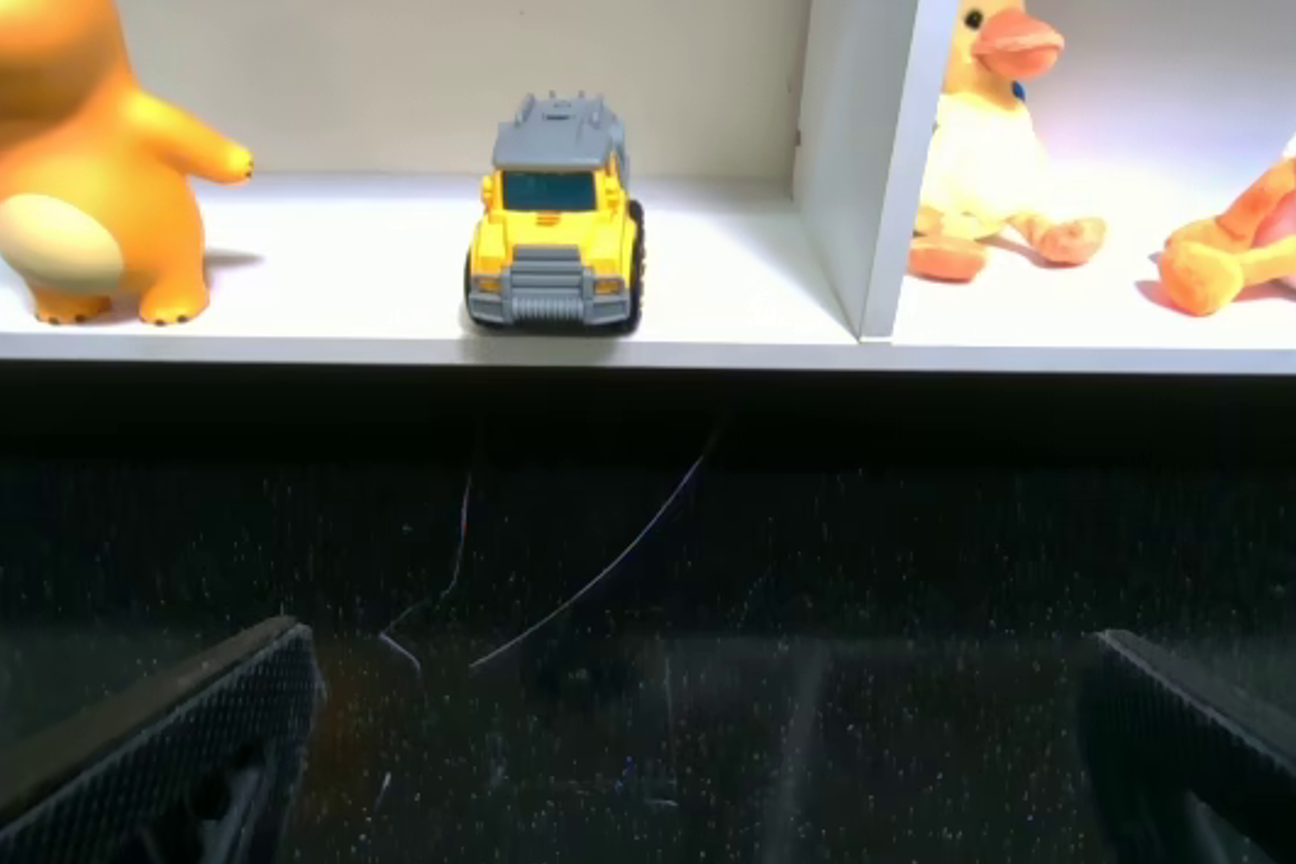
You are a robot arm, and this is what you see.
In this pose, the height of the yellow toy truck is 7 centimeters.
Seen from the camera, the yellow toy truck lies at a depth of 27 centimeters.
